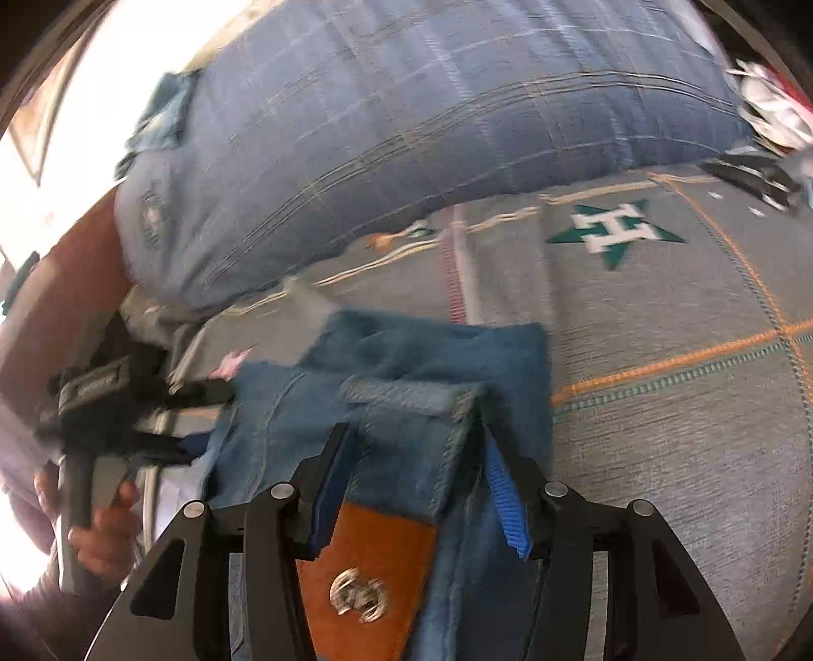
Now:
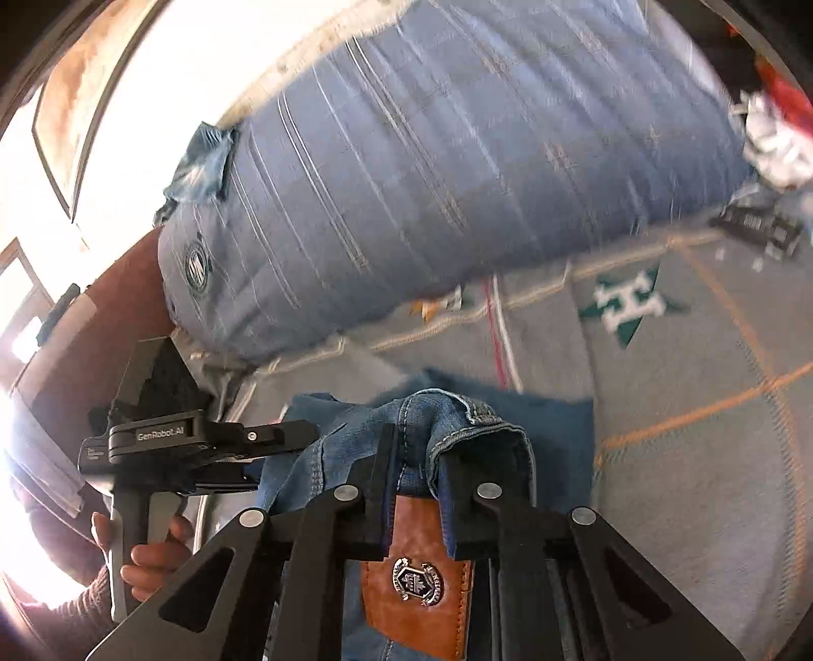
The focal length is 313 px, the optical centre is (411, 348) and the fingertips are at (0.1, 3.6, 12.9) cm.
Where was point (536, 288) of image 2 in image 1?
[504, 212]
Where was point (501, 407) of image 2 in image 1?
[449, 349]
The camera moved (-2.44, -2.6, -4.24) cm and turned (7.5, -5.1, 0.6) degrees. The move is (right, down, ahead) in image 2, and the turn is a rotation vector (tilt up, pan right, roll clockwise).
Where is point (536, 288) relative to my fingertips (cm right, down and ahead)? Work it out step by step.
Match in image 1: (504, 212)
Lens distortion: too large to triangulate
Estimated depth ≈ 30.6 cm
Right of the camera ≈ 13.1 cm
Down from the camera ≈ -6.3 cm
Offset = (right, down, depth) - fingertips = (13.1, -6.3, 30.6) - (0.1, 3.6, 12.9) = (13.0, -9.9, 17.7) cm
Would the fingertips close on that exact spot? no
